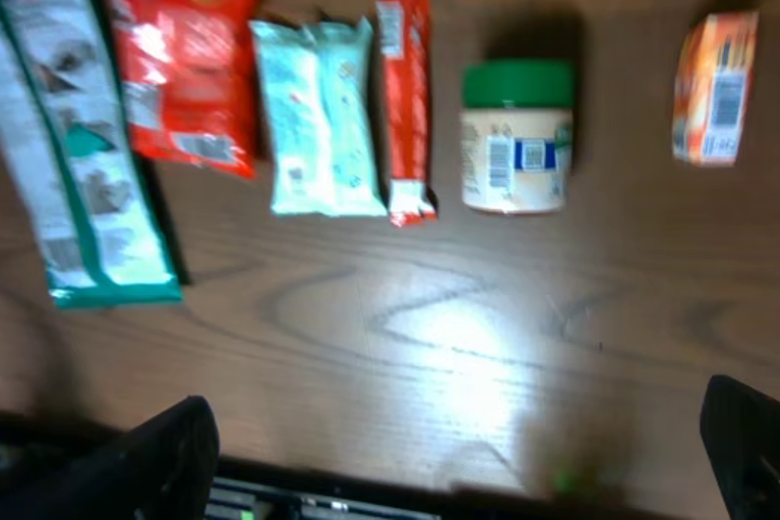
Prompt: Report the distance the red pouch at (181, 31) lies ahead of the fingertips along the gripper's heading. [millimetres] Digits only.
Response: 280

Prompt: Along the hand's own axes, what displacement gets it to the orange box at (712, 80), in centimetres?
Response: 13.7 to the right, 4.9 up, 19.2 forward

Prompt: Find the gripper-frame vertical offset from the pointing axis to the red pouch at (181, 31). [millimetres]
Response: 73 up

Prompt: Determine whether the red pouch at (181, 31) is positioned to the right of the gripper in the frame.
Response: Nope

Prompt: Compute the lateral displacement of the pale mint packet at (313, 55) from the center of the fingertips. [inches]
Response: 3.5 to the left

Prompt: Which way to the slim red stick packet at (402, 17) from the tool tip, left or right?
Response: left

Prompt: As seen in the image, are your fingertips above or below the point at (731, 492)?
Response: Above

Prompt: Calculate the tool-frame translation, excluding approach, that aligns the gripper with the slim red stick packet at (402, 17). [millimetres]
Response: 30 to the left, 81 up

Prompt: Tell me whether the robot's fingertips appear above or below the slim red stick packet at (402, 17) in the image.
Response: Below

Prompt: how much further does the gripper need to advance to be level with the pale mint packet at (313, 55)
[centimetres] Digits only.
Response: 26.7

